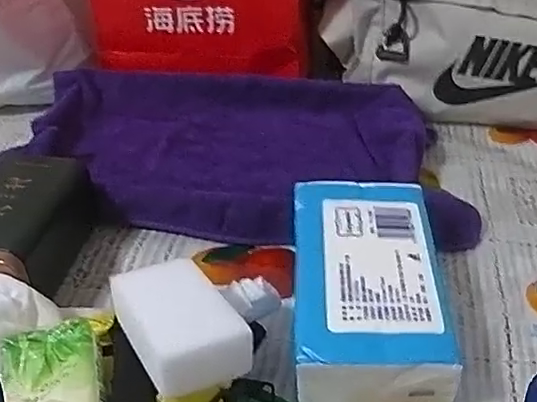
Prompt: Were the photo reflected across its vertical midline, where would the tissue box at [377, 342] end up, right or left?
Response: left

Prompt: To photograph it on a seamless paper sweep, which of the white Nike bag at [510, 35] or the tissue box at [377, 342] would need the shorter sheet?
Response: the tissue box

